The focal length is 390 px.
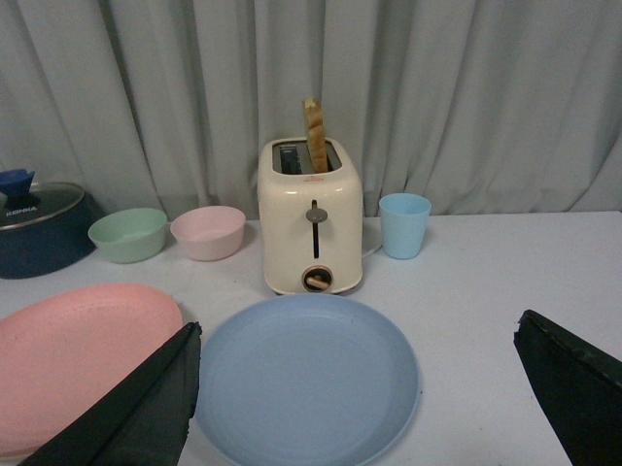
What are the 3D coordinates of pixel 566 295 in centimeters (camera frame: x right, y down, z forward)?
(34.3, 7.8, 51.7)

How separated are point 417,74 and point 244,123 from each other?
0.266 m

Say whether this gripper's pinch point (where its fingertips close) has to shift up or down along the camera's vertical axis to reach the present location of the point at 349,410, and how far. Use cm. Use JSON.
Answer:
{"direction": "down", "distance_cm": 14.3}

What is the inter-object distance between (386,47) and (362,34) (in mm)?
53

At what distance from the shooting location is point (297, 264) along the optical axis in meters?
0.478

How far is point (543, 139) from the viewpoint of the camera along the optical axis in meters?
0.621

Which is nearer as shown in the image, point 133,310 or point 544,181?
point 133,310

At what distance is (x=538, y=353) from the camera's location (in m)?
0.091

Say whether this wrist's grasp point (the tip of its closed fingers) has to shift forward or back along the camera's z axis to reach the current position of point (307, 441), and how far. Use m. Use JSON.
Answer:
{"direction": "forward", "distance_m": 0.245}

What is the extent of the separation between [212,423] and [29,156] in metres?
0.555

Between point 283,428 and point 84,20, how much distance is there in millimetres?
567

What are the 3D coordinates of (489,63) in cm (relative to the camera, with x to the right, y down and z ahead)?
(26.0, -25.5, 56.1)

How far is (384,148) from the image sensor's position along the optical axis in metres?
0.630

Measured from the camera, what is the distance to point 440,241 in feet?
2.096

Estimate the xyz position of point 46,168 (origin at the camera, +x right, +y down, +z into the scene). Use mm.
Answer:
(-445, -116, 643)

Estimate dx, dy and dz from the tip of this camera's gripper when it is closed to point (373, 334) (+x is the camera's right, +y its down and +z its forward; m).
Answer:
(0.064, 0.090, 0.348)

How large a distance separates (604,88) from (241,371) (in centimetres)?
65.7

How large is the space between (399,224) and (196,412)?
357 mm

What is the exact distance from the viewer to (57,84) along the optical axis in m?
0.555

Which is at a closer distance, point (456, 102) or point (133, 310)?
point (133, 310)

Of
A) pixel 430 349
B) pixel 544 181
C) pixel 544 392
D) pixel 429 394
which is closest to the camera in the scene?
pixel 544 392

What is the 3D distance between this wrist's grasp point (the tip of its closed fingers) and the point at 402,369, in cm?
33.2

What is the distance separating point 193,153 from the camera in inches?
24.47

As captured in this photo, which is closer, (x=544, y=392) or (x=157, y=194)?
(x=544, y=392)

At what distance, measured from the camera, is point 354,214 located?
46.8 cm

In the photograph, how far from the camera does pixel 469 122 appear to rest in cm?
60.4

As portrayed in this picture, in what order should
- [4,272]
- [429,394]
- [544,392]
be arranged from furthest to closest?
[4,272] → [429,394] → [544,392]
